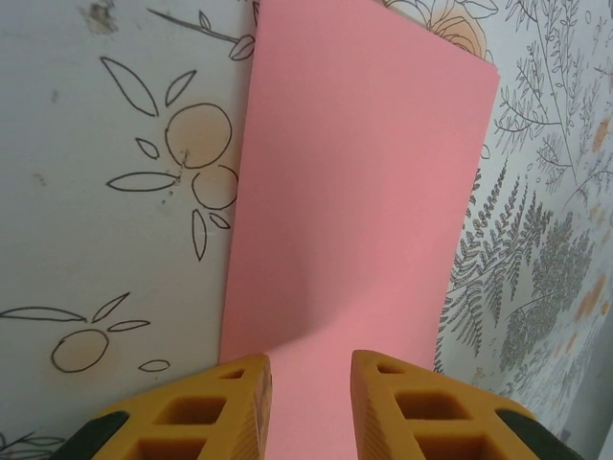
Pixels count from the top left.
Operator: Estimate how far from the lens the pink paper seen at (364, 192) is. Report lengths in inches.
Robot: I'd say 4 in.
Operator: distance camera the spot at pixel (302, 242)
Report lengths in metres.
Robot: Roughly 0.09 m from the viewpoint.
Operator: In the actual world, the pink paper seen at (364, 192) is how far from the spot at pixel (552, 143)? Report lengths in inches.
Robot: They're about 5 in apart.
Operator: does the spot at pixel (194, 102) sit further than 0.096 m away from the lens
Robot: Nope.
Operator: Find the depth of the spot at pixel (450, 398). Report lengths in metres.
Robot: Approximately 0.07 m.
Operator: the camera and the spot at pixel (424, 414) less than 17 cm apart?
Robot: Yep.
